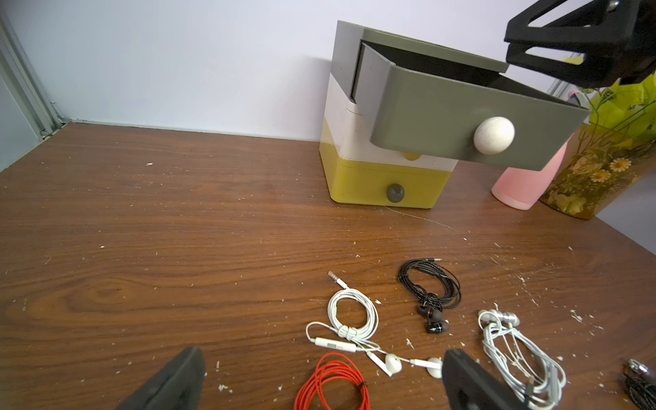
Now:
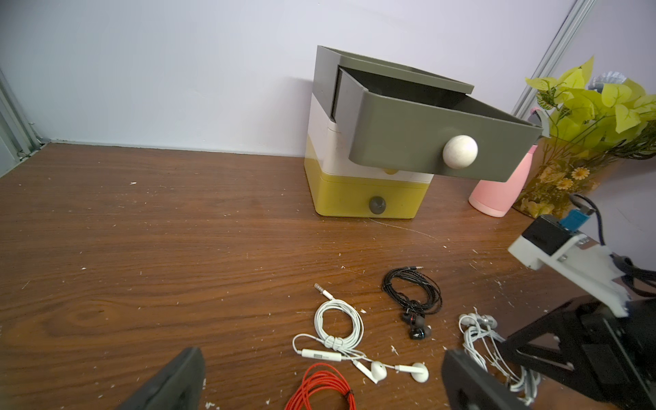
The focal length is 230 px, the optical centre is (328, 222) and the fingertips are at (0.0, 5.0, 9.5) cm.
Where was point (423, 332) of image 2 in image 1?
[441, 326]
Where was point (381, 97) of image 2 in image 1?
[409, 72]
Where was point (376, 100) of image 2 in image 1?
[404, 76]
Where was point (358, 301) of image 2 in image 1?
[373, 291]
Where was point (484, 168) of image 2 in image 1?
[520, 155]
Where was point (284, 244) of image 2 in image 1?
[298, 230]
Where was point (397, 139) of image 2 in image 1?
[424, 120]
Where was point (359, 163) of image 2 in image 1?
[381, 146]
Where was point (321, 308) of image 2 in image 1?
[335, 297]
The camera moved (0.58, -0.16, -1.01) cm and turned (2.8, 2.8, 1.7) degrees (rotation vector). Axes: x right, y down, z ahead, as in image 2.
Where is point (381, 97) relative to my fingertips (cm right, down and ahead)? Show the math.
Same point in image 1: (409, 72)
Lens distortion: small
With the camera's turn undone = (409, 72) rotated by (-2.8, -2.8, -1.7) degrees = (390, 88)
Disparity in x = 390 − 381 = 9 px, too small to triangulate
Estimated depth ≈ 19.5 cm
Right of the camera ≈ 4.5 cm
Down from the camera ≈ -9.9 cm
From the fingertips = (right, down, depth) − fingertips = (4.5, -9.9, 19.5) − (0.0, 5.0, 9.5) = (4.5, -14.9, 10.0) cm
If I closed now, would that point be between the fingertips? no
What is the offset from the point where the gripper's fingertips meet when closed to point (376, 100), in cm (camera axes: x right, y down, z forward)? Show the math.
Same point in image 1: (404, 76)
Lens distortion: small
With the camera's turn undone = (404, 76) rotated by (-2.8, -2.8, -1.7) degrees = (386, 91)
Disparity in x = 386 − 376 = 10 px
Pixels from centre = 386 − 328 = 58 px
Depth = (focal length × move right − pixels from centre × move ahead) / disparity = (230 × 0.58 − 58 × (-1.01)) / 10 = (133.4 − (-58.58)) / 10 = 191.98 / 10 = 19.2 cm
Right of the camera ≈ 4.0 cm
Down from the camera ≈ -9.5 cm
From the fingertips = (right, down, depth) − fingertips = (4.0, -9.5, 19.2) − (0.0, 5.0, 9.5) = (4.0, -14.5, 9.7) cm
If I closed now, would that point be between the fingertips? no
